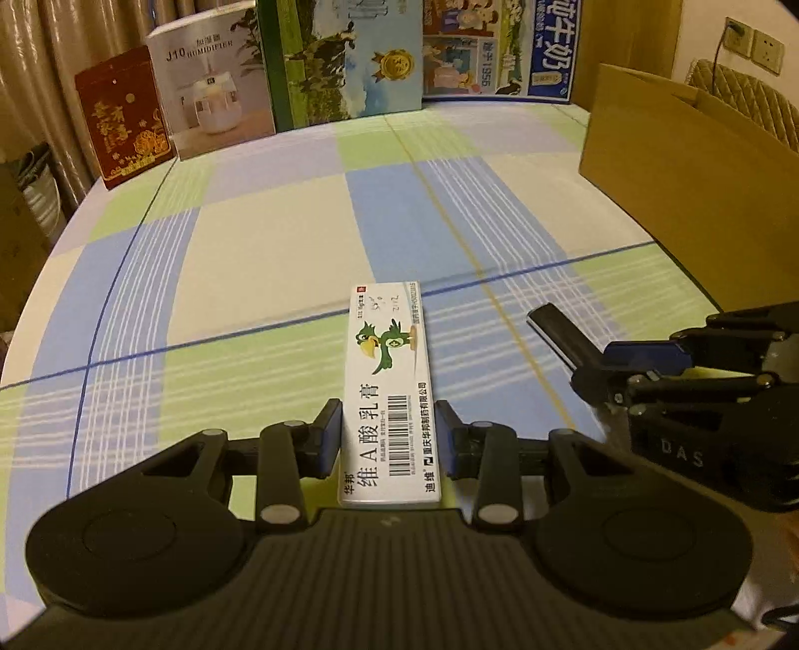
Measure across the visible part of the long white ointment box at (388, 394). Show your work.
Real size ≈ 4.0 cm
Opposite edges: (344, 395), (431, 394)
Apparent size = √((431 - 344)² + (395 - 394)²) = 87 px
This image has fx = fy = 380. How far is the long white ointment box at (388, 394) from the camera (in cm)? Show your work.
Depth = focal length × real size / apparent size = 380 × 4.0 / 87 = 17.5 cm
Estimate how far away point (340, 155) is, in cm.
37.3
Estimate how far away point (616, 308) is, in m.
0.225
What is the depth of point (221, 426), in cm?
17.9
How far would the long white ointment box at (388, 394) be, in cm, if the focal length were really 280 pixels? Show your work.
Depth = focal length × real size / apparent size = 280 × 4.0 / 87 = 12.9 cm
